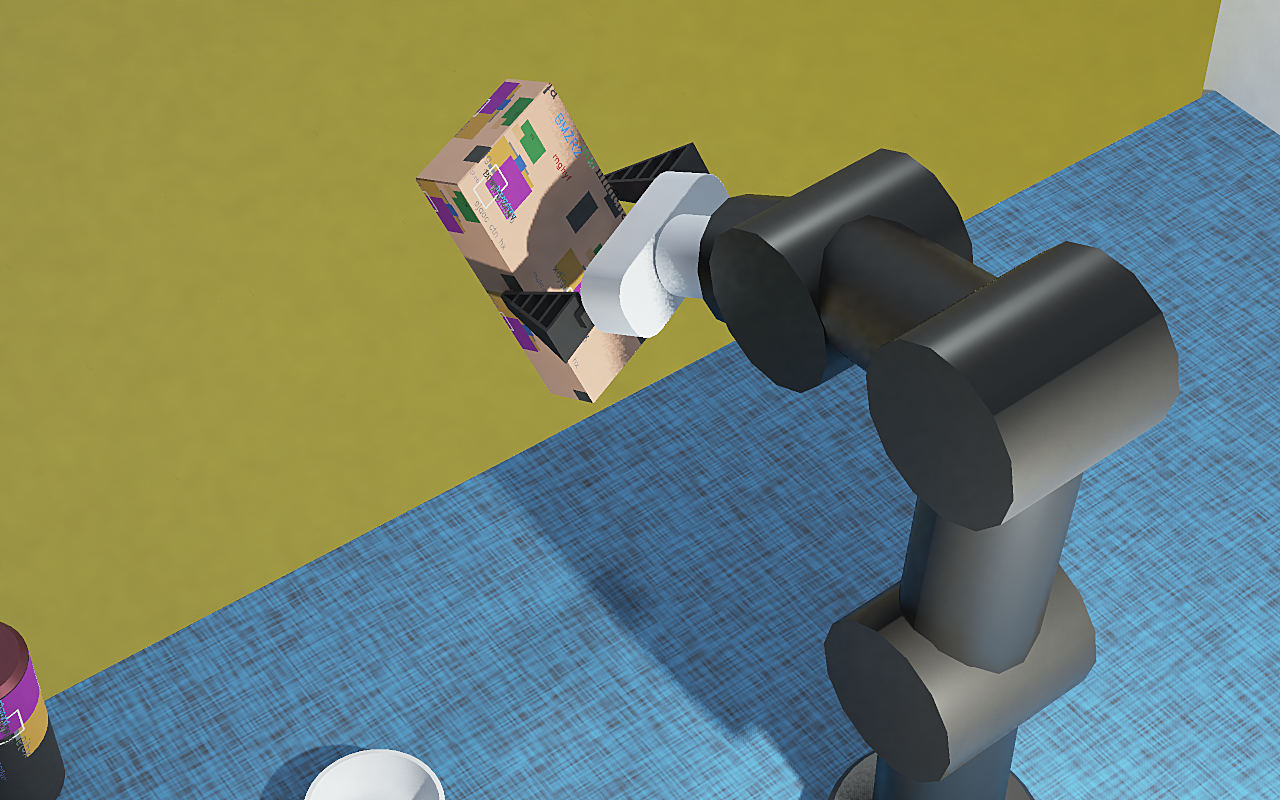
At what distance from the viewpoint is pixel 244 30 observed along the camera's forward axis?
3097 mm

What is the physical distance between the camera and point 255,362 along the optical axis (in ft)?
8.739

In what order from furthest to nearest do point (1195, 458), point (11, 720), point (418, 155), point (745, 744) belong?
point (418, 155) → point (1195, 458) → point (745, 744) → point (11, 720)

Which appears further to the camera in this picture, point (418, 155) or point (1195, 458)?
point (418, 155)

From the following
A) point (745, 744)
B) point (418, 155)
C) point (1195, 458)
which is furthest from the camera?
point (418, 155)

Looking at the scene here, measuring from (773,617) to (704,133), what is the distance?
1516 mm

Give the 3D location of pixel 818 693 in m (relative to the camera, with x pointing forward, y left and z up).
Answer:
(1.459, -0.111, -0.182)

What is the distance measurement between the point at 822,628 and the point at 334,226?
1.458 m

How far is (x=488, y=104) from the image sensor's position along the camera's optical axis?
137.5cm

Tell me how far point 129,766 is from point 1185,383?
2.496ft

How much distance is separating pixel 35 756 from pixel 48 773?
2.4 centimetres

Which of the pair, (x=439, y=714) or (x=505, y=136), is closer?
(x=505, y=136)

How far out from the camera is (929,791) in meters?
1.266

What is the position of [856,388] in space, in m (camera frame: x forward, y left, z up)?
(1.644, -0.151, 0.008)

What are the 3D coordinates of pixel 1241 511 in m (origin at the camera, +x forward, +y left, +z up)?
(1.561, -0.399, -0.074)

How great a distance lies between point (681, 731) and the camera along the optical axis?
143.9cm

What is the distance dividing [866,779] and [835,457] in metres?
0.290

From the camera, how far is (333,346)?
2681 mm

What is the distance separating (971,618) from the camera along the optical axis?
1.152 meters

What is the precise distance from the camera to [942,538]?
1.124 m

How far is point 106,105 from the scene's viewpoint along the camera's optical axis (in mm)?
2989

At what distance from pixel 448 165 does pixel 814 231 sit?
9.49 inches

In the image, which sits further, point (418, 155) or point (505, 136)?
point (418, 155)
